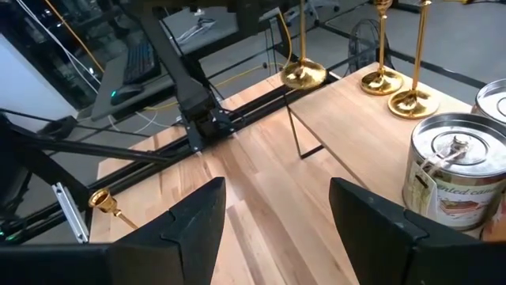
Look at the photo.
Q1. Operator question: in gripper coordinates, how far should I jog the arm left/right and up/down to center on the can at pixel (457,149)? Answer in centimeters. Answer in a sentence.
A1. It's 15.7 cm to the right and 2.5 cm down.

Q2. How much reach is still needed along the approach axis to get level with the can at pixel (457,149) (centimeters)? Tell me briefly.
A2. Approx. 10.2 cm.

